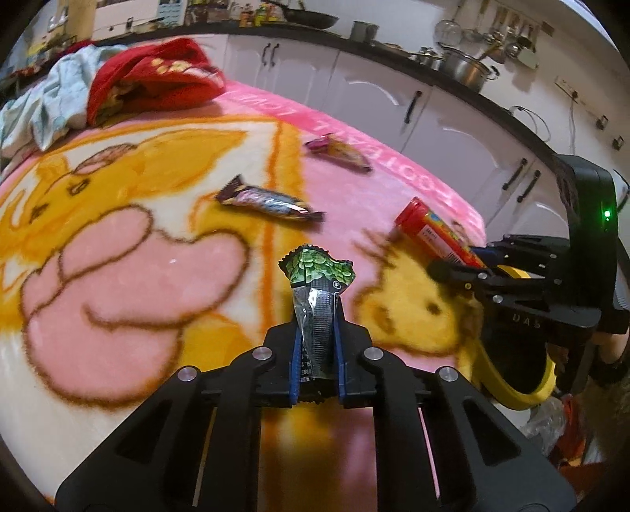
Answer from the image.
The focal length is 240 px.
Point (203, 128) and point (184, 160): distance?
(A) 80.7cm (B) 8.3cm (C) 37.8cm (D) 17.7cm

B

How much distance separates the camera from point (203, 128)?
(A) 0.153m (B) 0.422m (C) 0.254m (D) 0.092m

C

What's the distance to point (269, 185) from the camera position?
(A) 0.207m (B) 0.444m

A

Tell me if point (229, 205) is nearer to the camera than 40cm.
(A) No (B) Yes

B

